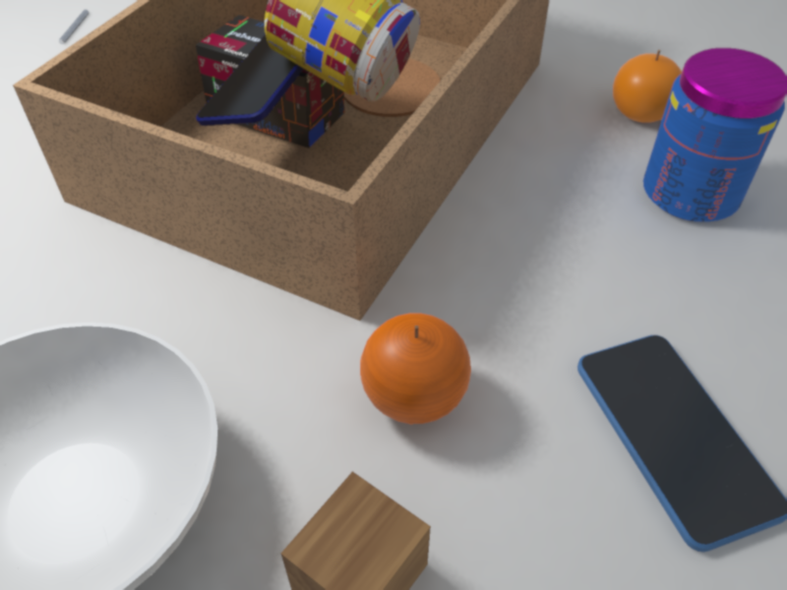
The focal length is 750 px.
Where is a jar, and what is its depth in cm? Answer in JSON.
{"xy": [714, 133], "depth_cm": 57.8}
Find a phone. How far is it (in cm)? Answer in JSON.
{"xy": [251, 88], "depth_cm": 62.4}
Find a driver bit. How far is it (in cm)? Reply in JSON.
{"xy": [74, 27], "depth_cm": 85.8}
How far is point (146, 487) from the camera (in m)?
0.484
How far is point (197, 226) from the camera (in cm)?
59.5
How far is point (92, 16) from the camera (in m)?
0.883
